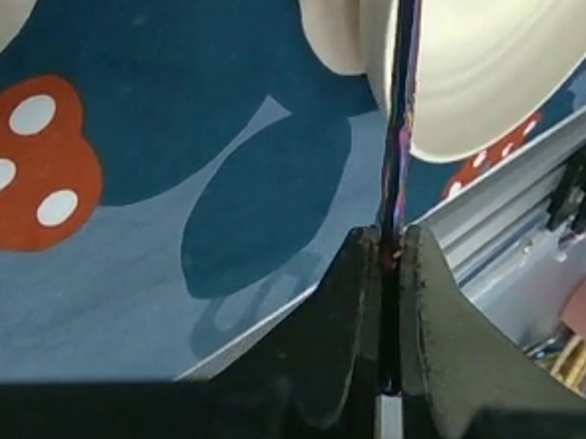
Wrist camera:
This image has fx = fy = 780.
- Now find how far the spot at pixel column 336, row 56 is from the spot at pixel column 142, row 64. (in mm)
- Straight line: 71 mm.
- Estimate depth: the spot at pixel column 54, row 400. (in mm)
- The spot at pixel column 54, row 400 sits about 36 mm away.
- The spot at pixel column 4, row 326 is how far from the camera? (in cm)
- Close to 18.9 cm.
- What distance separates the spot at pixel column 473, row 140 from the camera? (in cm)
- It's 27.8 cm away.
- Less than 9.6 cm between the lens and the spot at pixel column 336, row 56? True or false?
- False.
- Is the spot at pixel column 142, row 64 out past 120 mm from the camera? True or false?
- True.
